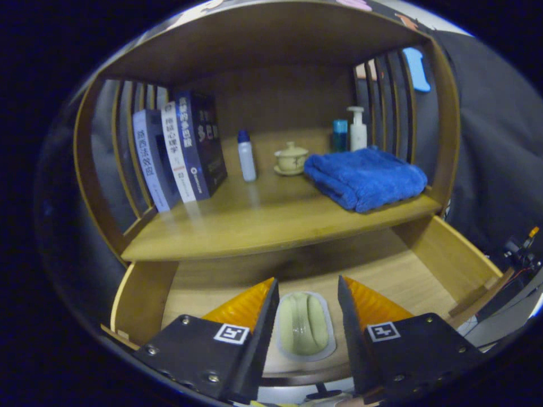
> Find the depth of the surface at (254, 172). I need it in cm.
About 43.1 centimetres.
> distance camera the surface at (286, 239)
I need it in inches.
Somewhere near 8.3 inches.
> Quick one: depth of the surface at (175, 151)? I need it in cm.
33.0 centimetres.
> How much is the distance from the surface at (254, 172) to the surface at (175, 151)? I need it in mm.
Approximately 194 millimetres.
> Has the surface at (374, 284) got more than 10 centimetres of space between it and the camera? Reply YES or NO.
YES
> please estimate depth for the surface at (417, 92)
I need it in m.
0.424 metres or so.
